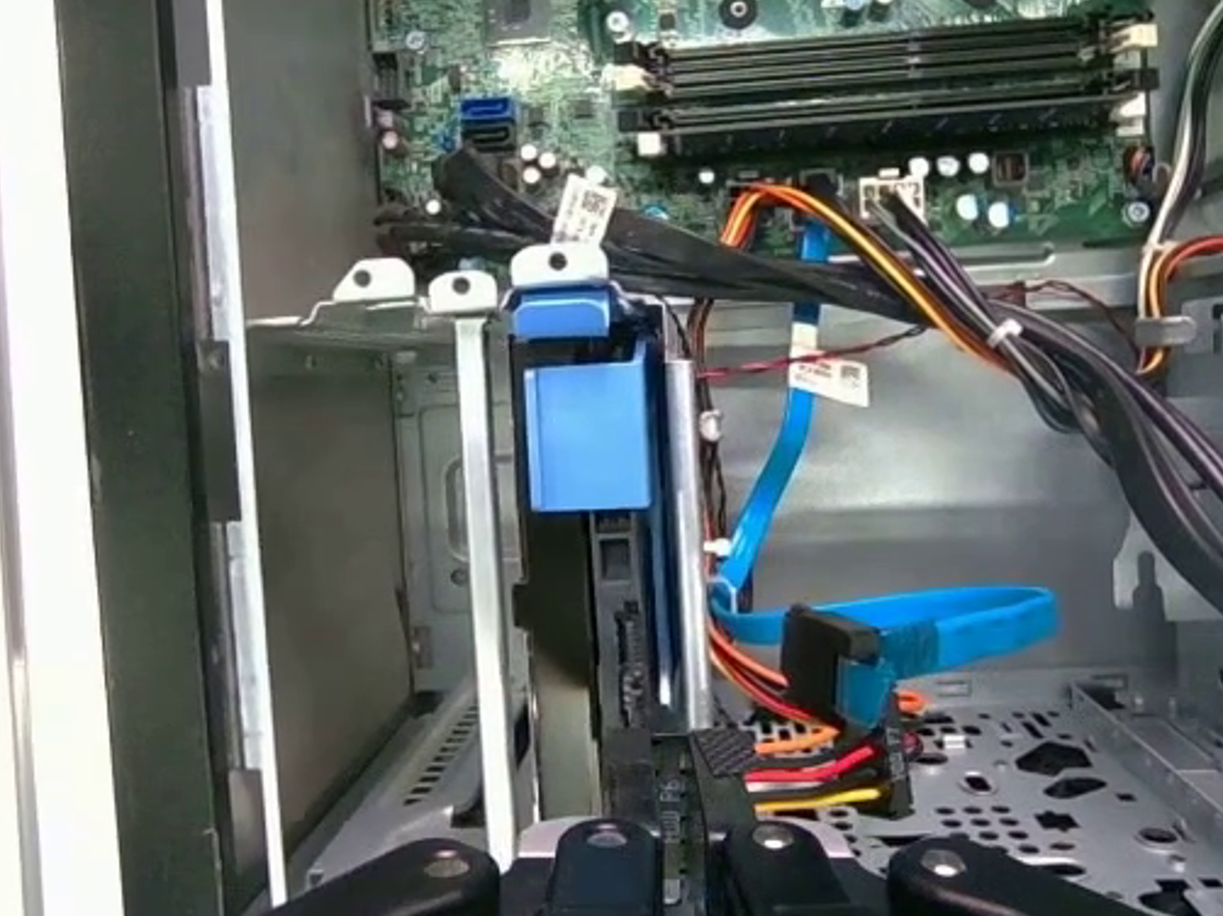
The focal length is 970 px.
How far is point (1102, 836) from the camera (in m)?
0.231
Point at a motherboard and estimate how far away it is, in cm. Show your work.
Location: (683, 3)
Opposite edges: (373, 26), (1151, 26)
Size in the image = 1151 - 373 = 778 px
Physical size ≈ 24.2 cm
Distance = focal length * physical size / size in the image = 970 * 24.2 / 778 = 30.2 cm
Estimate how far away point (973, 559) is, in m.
0.326
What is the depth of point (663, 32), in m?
0.314
